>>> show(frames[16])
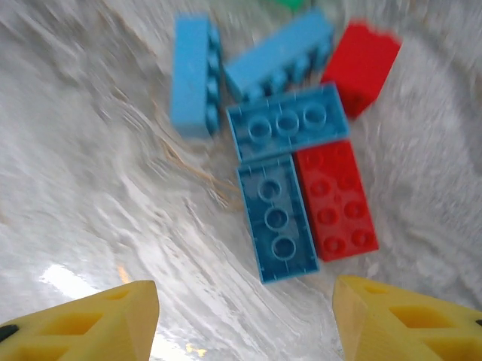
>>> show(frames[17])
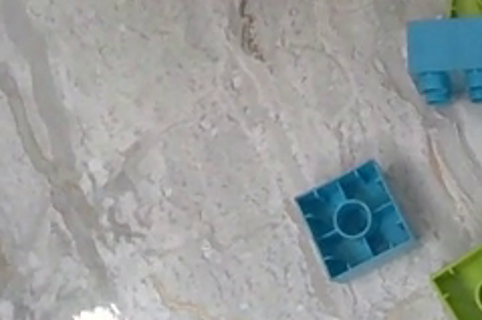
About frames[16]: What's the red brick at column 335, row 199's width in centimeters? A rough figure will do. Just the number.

3

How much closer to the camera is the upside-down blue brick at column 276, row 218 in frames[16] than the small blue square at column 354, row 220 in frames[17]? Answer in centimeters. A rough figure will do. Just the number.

12

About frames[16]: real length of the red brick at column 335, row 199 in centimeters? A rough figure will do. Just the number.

6

